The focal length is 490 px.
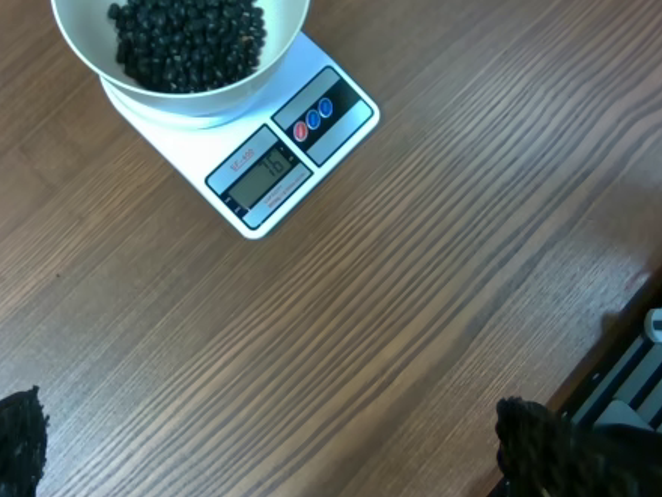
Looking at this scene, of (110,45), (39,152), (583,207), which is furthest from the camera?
(583,207)

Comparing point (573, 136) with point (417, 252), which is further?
point (573, 136)

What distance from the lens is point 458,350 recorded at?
0.393m

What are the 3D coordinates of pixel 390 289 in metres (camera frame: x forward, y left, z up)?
(0.393, -0.046, -0.033)

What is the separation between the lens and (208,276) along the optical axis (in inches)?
14.66

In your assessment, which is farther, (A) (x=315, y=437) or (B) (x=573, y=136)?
(B) (x=573, y=136)

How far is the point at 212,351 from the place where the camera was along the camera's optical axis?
0.364 metres

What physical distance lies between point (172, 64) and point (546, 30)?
331 mm

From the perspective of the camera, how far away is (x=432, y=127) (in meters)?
0.421

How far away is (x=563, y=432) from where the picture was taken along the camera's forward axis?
0.274ft

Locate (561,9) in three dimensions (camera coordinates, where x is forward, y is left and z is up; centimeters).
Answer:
(46.0, -20.7, 21.5)

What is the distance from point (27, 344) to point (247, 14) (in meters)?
0.297

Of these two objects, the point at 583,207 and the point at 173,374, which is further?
the point at 583,207

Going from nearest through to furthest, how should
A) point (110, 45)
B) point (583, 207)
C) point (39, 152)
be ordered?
1. point (110, 45)
2. point (39, 152)
3. point (583, 207)

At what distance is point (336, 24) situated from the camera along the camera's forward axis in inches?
16.74

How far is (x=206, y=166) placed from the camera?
0.363m

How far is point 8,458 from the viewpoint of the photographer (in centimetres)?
7.8

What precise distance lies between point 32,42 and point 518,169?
421 mm

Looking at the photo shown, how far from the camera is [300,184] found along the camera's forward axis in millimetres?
378

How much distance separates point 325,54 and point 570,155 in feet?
0.740

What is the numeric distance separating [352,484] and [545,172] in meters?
0.297

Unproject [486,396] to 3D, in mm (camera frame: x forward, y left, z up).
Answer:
(390, -119, -115)

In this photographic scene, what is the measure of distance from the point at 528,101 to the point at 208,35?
0.906ft
